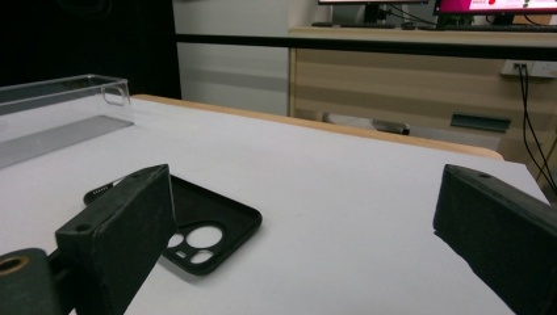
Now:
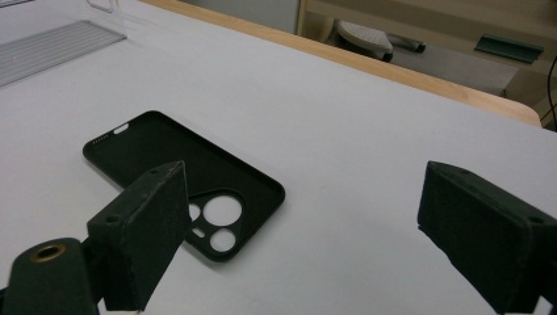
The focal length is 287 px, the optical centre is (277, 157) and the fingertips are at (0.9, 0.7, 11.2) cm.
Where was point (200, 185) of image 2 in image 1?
[185, 218]
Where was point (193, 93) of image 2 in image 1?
[186, 156]
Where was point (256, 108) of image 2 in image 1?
[242, 162]
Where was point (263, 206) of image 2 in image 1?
[242, 230]
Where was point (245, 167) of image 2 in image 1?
[225, 201]
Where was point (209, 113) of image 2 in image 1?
[199, 168]
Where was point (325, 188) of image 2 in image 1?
[302, 215]
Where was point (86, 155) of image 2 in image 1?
[85, 202]
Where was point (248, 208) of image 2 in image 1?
[228, 232]
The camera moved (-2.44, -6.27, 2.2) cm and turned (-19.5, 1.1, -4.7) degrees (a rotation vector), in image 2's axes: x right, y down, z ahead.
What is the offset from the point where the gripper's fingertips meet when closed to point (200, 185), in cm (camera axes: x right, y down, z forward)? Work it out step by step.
In image 1: (185, 218)
Lens distortion: small
With the camera's turn undone = (185, 218) rotated by (19.5, -1.1, 4.7) degrees = (179, 111)
Parallax in y = 111 - 185 = -74 px
Pixels from centre = 111 - 157 = -46 px
Depth = (focal length * move down - pixels from centre * move ahead) / parallax = (287 * (-6.27) - (-46) * 2.2) / (-74) = (-1799.49 - (-101.2)) / (-74) = -1698.29 / (-74) = 22.9 cm
Right of the camera = (x - centre x) * depth / focal length = (200 - 277) * 22.9 / 287 = -6.1 cm
Down from the camera = (y - centre y) * depth / focal length = (185 - 157) * 22.9 / 287 = 2.2 cm
Offset = (right, down, depth) - fingertips = (-6.1, 2.2, 22.9) - (0.9, 0.7, 11.2) = (-7.0, 1.5, 11.7) cm
Is that point where the fingertips would close? no
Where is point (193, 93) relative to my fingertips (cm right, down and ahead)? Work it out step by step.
In image 1: (186, 156)
Lens distortion: small
With the camera's turn undone = (186, 156) rotated by (19.5, -1.1, 4.7) degrees = (178, 45)
Parallax in y = 45 - 93 = -48 px
Pixels from centre = 45 - 157 = -112 px
Depth = (focal length * move down - pixels from centre * move ahead) / parallax = (287 * (-6.27) - (-112) * 2.2) / (-48) = (-1799.49 - (-246.4)) / (-48) = -1553.09 / (-48) = 32.4 cm
Right of the camera = (x - centre x) * depth / focal length = (193 - 277) * 32.4 / 287 = -9.5 cm
Down from the camera = (y - centre y) * depth / focal length = (93 - 157) * 32.4 / 287 = -7.2 cm
Offset = (right, down, depth) - fingertips = (-9.5, -7.2, 32.4) - (0.9, 0.7, 11.2) = (-10.4, -7.9, 21.2) cm
Is that point where the fingertips would close? no
